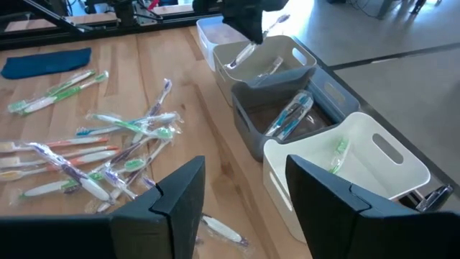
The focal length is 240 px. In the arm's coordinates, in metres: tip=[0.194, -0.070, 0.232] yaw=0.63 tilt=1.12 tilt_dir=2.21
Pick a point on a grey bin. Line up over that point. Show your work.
Grey bin: at (261, 101)
Spot straight below the gripper: below the image
Gap right in the image ≈ 0.053 m
Gap up in the image ≈ 0.310 m
Image right, in the arm's axes = (cos(yaw), sin(yaw)) = (cos(0.63), sin(0.63)) = (0.808, 0.589)
Image up, in the arm's axes = (-sin(yaw), cos(yaw)) = (-0.589, 0.808)
Move = gap right × image right + gap up × image up = 0.053 × (0.808, 0.589) + 0.310 × (-0.589, 0.808) = (-0.140, 0.282) m
New position = tip + move = (0.194, -0.070) + (-0.140, 0.282) = (0.054, 0.212) m
Length of the move = √((-0.140)² + 0.282²) = 0.315 m
Lined up already (within 0.02 m)? 0.315 ≥ 0.02, so no
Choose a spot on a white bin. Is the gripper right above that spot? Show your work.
White bin: at (389, 172)
Spot straight below the gripper: below the image
Gap right in the image ≈ 0.237 m
Gap up in the image ≈ 0.137 m
Image right, in the arm's axes = (cos(yaw), sin(yaw)) = (cos(0.63), sin(0.63)) = (0.808, 0.589)
Image up, in the arm's axes = (-sin(yaw), cos(yaw)) = (-0.589, 0.808)
Move = gap right × image right + gap up × image up = 0.237 × (0.808, 0.589) + 0.137 × (-0.589, 0.808) = (0.111, 0.250) m
New position = tip + move = (0.194, -0.070) + (0.111, 0.250) = (0.305, 0.180) m
Length of the move = √(0.111² + 0.250²) = 0.274 m
Lined up (within 0.02 m)? 0.274 ≥ 0.02, so no
